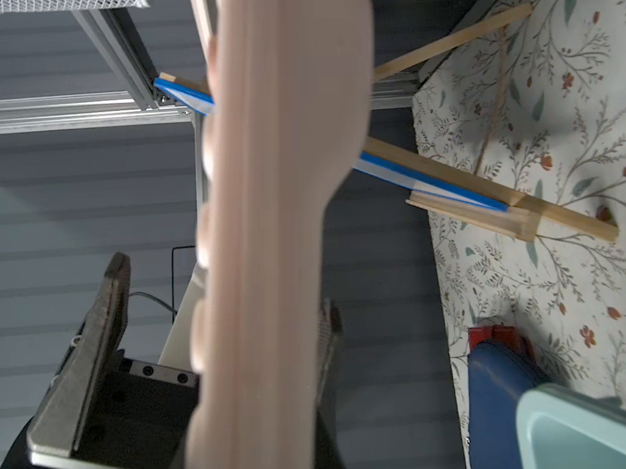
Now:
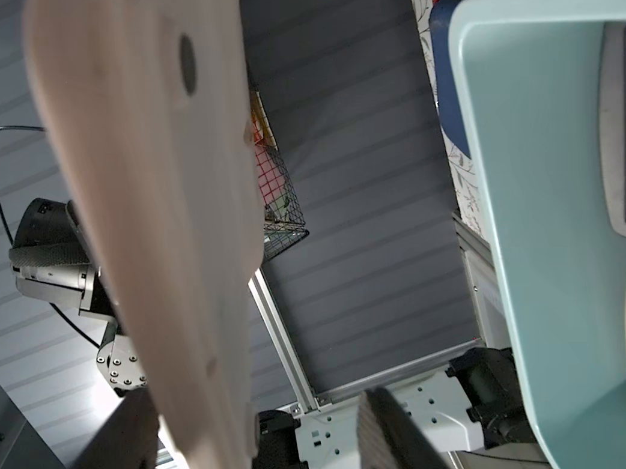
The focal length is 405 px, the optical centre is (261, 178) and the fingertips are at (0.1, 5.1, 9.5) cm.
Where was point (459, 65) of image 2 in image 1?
[528, 445]
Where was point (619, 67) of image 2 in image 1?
out of view
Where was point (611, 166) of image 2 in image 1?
out of view
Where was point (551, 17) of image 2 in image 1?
[625, 450]
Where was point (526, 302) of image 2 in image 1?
out of view
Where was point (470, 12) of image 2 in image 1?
[542, 403]
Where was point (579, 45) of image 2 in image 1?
out of view
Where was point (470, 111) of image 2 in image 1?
out of view
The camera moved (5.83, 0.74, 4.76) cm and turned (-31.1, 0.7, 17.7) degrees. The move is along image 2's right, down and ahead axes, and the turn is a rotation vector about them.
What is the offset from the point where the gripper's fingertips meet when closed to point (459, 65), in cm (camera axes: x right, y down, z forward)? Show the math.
In image 1: (528, 445)
Lens distortion: small
Corrected for the turn = (528, 445) rotated by (31.1, -0.7, -17.7) degrees = (517, 120)
Shift in x = 517 - 459 = 58 px
Pixels from centre = 517 - 261 = 256 px
Depth = (focal length · move right - pixels from centre · move ahead) / shift = (405 · 5.83 - 256 · 4.76) / 58 = (2361.15 - 1218.56) / 58 = 1142.59 / 58 = 19.7 cm
Right of the camera ≈ 9.7 cm
Down from the camera ≈ -5.1 cm
Offset = (right, down, depth) - fingertips = (9.7, -5.1, 19.7) - (0.1, 5.1, 9.5) = (9.6, -10.2, 10.2) cm
If I closed now, would that point be between the fingertips? no
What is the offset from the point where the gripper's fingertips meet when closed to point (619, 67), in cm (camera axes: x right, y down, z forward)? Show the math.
In image 1: out of view, so can't triangulate
Depth by eye ≈ 18.0 cm
Right of the camera ≈ 16.0 cm
Down from the camera ≈ -4.6 cm
Offset = (right, down, depth) - fingertips = (16.0, -4.6, 18.0) - (0.1, 5.1, 9.5) = (15.9, -9.7, 8.5) cm
If I closed now, would that point be between the fingertips? no
